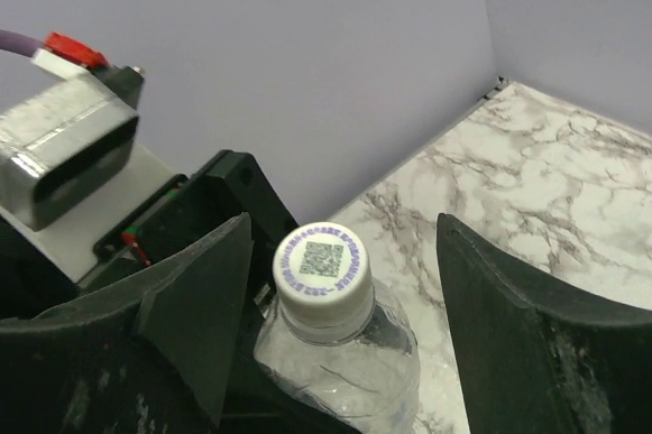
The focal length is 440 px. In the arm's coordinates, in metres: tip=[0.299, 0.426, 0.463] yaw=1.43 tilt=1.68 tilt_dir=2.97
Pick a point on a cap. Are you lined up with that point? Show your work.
Cap: pixel (322, 271)
Spot straight below the gripper: below the picture
Error right in the picture ≈ -0.003 m
Error up in the picture ≈ -0.022 m, ignoring height (the point only appears above the landing spot because of the viewpoint)
Picture right, in the arm's axes = (cos(yaw), sin(yaw)) = (cos(1.43), sin(1.43)) = (0.140, 0.990)
Picture up, in the arm's axes = (-sin(yaw), cos(yaw)) = (-0.990, 0.140)
Move = error right · picture right + error up · picture up = -0.003 · (0.140, 0.990) + (-0.022) · (-0.990, 0.140) = (0.021, -0.006) m
Target = tip + move = (0.299, 0.426) + (0.021, -0.006) = (0.320, 0.420) m
Length of the move = √(0.021² + (-0.006)²) = 0.022 m
Lined up (within 0.02 m)? 0.022 ≥ 0.02, so no
